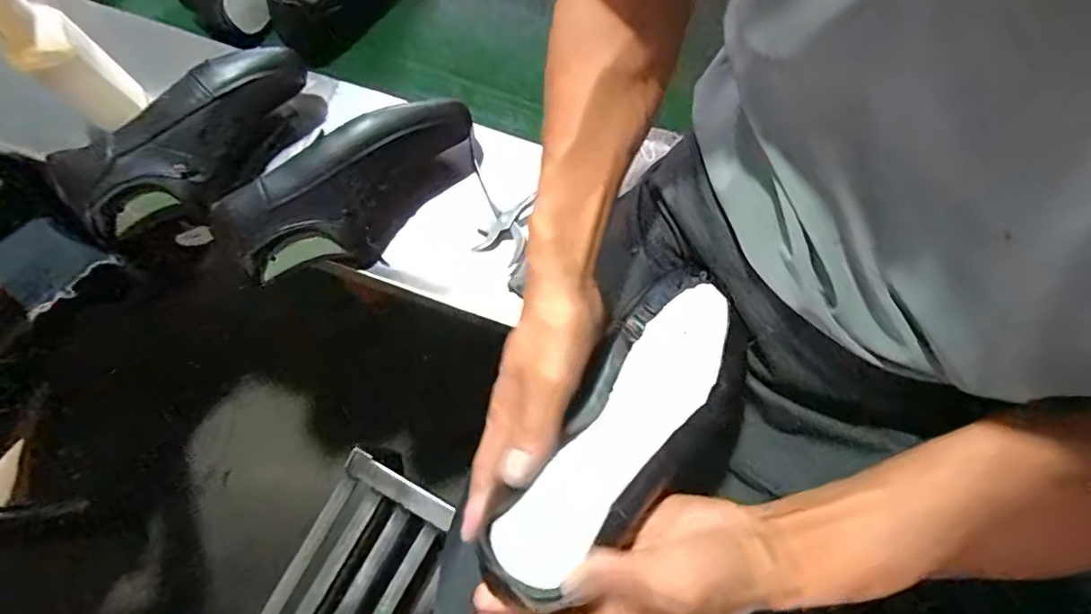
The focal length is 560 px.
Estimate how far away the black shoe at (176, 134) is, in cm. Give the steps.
Edge pixels: (71, 210), (307, 66)
Physical span across the view ≈ 29.6 cm
Span in the image = √((307 − 71)² + (210 − 66)²) = 276 px
Depth = focal length × physical span / span in the image = 560 × 29.6 / 276 = 60.1 cm
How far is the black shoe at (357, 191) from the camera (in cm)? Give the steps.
Edge pixels: (240, 266), (472, 120)
Physical span across the view ≈ 29.0 cm
Span in the image = √((472 − 240)² + (266 − 120)²) = 274 px
Depth = focal length × physical span / span in the image = 560 × 29.0 / 274 = 59.3 cm
